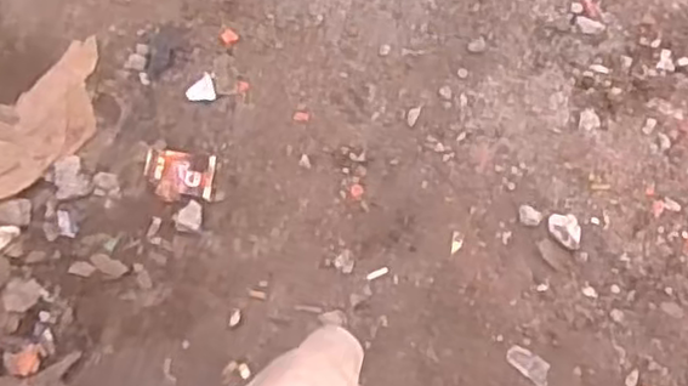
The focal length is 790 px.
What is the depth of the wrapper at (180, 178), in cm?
139.8
